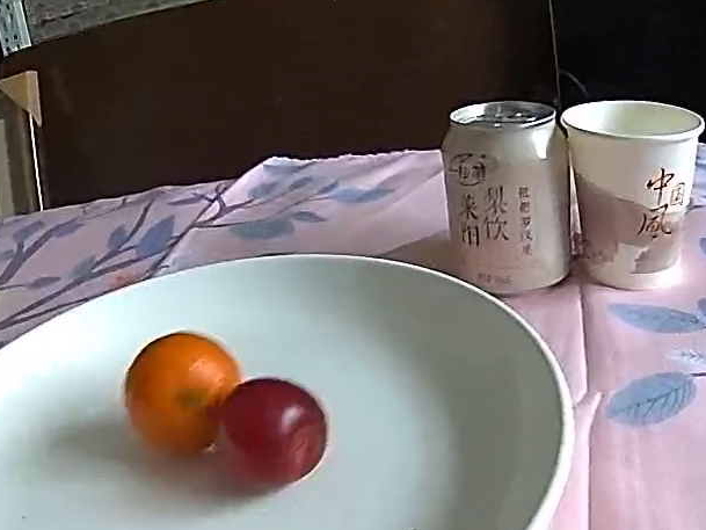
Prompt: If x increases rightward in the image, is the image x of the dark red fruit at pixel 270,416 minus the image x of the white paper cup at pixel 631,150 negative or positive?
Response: negative

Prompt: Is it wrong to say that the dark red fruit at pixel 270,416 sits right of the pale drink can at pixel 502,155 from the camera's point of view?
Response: yes

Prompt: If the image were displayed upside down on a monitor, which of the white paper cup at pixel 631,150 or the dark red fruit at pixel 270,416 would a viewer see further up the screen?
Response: the dark red fruit

